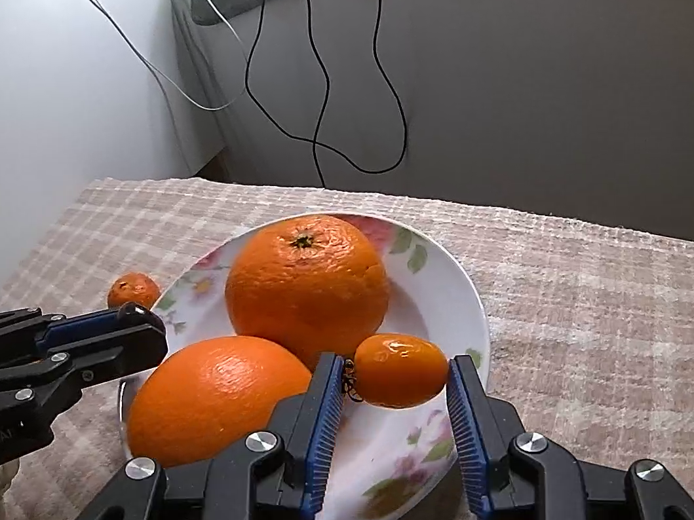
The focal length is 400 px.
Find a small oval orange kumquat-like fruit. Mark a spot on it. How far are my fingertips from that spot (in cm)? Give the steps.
Where the fingertips would meet: at (394, 374), depth ≈ 12.9 cm
Small oval orange kumquat-like fruit: at (402, 370), depth ≈ 11.1 cm
Forward = object depth − fingertip depth = 11.1 − 12.9 = -1.8 cm
Right of the fingertips ≈ 0.2 cm
Down from the fingertips ≈ -0.6 cm
Straight-line distance = √(forward² + right² + down²) = √((-1.8)² + 0.2² + (-0.6)²) = 1.9 cm
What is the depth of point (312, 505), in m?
0.069
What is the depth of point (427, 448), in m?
0.131
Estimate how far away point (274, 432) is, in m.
0.081
